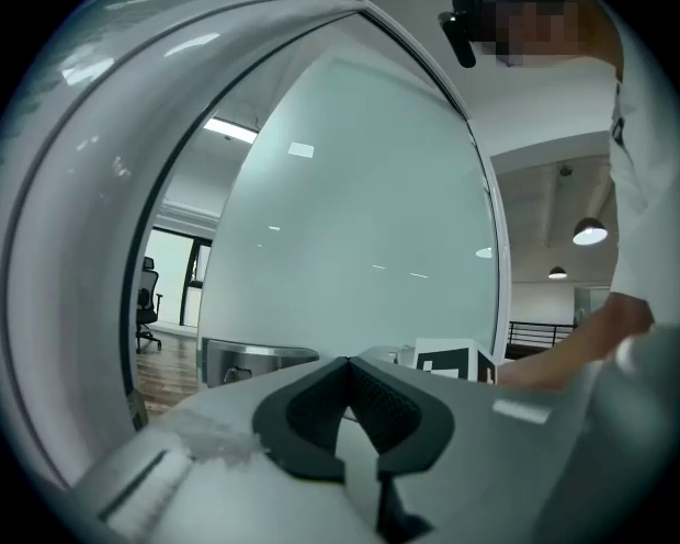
Prompt: does the spot at column 400, row 409 sit closer to the lens than the spot at column 329, row 373 does
Response: Yes

Prompt: Can you tell how far the spot at column 430, row 376 is from the camera? No need to be exact. Say it as you would aloud.
Response: Seven centimetres

Prompt: What's the depth of the spot at column 396, row 374 in this frame? No need to be exact. Say it as you would aloud.
Response: Eight centimetres

Prompt: For the log: distance between the spot at column 400, row 409 and the spot at column 398, row 372? No need to be exact. Say it as you would aloud.
Response: Two centimetres

Prompt: What depth would a depth sensor at the camera report for the spot at column 398, row 372? No need to be exact. Say it as you would aloud.
Response: Eight centimetres

Prompt: What's the range from the camera to the spot at column 374, row 411? No need to be exact. Say it as you would aloud.
Response: Seven centimetres

Prompt: How much distance lies between the spot at column 396, row 374 and the spot at column 329, row 373, point to point? No need to be exact. Say it as you would aloud.
Response: Four centimetres

